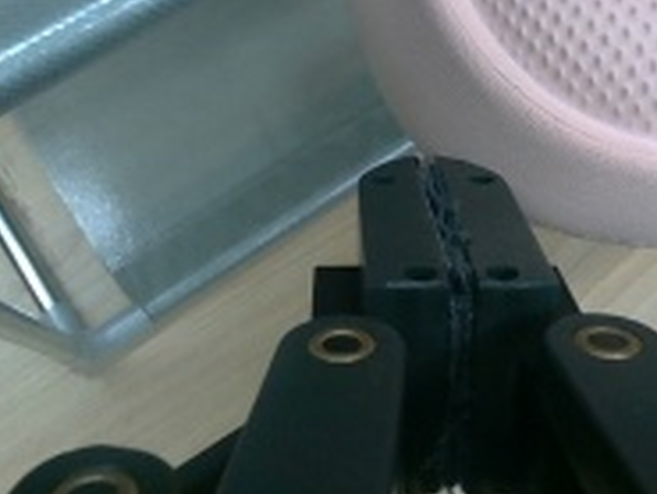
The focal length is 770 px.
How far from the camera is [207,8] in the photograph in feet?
1.128

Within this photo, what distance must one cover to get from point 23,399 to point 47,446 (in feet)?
0.068

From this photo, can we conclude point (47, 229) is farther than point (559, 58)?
Yes

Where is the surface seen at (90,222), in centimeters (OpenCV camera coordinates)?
(-9.7, -1.0, 32.1)

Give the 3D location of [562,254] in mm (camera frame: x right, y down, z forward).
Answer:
(101, 3, 325)

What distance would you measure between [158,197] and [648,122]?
228mm

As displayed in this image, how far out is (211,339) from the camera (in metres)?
0.314

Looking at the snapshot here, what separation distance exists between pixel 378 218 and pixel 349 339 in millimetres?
29

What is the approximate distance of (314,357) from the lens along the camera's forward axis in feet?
0.256

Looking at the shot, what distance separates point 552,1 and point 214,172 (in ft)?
0.696

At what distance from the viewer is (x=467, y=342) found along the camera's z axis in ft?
0.299

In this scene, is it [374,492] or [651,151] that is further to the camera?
[651,151]

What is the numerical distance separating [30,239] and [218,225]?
0.076 metres

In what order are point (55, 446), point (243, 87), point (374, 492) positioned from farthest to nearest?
point (243, 87) > point (55, 446) > point (374, 492)

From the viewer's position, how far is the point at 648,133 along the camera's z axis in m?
0.134

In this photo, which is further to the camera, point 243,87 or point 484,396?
point 243,87

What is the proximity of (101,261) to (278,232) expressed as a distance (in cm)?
7.3

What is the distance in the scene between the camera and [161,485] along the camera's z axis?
62mm

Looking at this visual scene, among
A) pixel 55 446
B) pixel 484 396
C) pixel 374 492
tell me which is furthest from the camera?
pixel 55 446

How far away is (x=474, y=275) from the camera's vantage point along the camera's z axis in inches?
3.56

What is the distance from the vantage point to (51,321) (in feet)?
1.009

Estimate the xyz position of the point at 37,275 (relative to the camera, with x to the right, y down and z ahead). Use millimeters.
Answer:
(-115, 11, 313)

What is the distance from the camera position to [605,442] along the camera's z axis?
6.3cm
